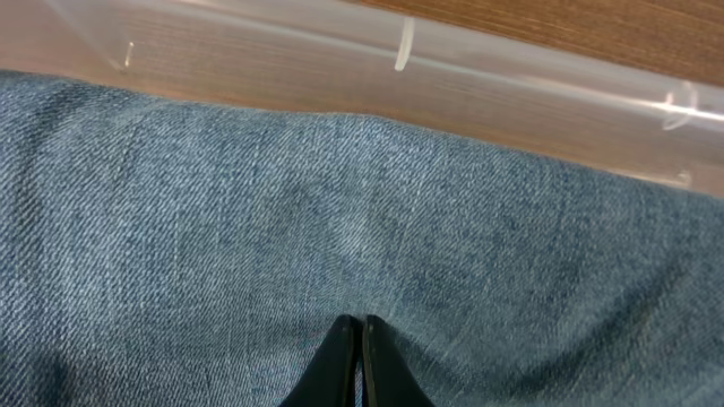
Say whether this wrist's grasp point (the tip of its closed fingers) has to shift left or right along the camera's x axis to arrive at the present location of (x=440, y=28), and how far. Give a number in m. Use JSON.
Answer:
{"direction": "right", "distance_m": 0.045}

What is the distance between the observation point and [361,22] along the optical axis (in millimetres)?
205

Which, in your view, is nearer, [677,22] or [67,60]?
[67,60]

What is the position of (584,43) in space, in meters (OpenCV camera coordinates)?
(0.134, -0.098, 0.220)

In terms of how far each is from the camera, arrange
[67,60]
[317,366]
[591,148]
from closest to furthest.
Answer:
[317,366] < [67,60] < [591,148]

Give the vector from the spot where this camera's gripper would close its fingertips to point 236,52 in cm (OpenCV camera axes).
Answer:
(-6.7, -11.5, 10.0)

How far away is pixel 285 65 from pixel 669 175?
0.763ft

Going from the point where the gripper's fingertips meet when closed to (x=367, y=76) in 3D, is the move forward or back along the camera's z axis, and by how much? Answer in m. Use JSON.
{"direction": "forward", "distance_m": 0.107}

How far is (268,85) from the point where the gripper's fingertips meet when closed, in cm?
14.8

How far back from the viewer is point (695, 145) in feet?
0.724

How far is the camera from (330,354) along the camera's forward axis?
7.1cm

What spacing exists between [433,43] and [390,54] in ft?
0.086

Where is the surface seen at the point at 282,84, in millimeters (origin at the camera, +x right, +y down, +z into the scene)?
(-44, -64, 196)

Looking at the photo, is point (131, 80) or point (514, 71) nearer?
point (131, 80)

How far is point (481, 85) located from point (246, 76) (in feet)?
0.428

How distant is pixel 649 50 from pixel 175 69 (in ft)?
0.915

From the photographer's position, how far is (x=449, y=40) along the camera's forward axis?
8.26 inches

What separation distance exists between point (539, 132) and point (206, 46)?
0.623 ft

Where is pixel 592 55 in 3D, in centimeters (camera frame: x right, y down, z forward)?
(13.8, -9.0, 22.0)

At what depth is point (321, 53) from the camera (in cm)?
20.1

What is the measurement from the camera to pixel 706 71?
22.8 cm

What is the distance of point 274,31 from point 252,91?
36 millimetres

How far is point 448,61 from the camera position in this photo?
0.208 metres

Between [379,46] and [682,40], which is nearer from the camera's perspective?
[379,46]

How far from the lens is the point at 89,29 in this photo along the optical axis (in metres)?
0.188

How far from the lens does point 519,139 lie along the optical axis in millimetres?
208

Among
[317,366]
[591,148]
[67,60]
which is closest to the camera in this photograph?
[317,366]
